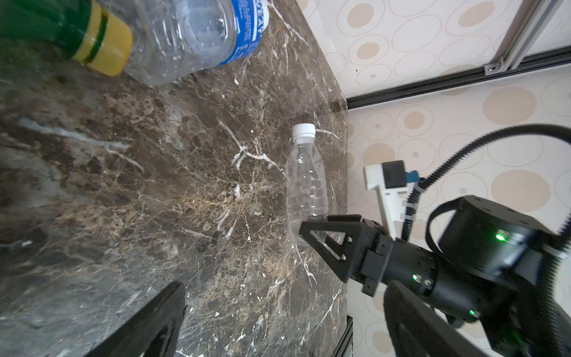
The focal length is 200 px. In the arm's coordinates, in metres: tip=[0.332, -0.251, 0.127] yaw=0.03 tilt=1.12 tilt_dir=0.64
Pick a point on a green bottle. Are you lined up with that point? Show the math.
Green bottle: pixel (56, 27)
Going straight down, the gripper lands at: (149, 257)
Offset right in the image: about -0.062 m
Offset up in the image: about 0.115 m
Image right, in the arm's axes = (cos(yaw), sin(yaw)) = (cos(0.03), sin(0.03)) = (1.000, 0.030)
Image up, in the arm's axes = (-sin(yaw), cos(yaw)) = (-0.030, 1.000)
Move = offset right * image right + offset up * image up = -0.062 * (1.000, 0.030) + 0.115 * (-0.030, 1.000) = (-0.065, 0.113) m
Target = tip + move = (0.332, -0.251) + (-0.065, 0.113) = (0.267, -0.138) m
Length of the move = sqrt((-0.065)^2 + 0.113^2) = 0.130 m
Lined up (within 0.02 m)? 0.130 >= 0.02, so no
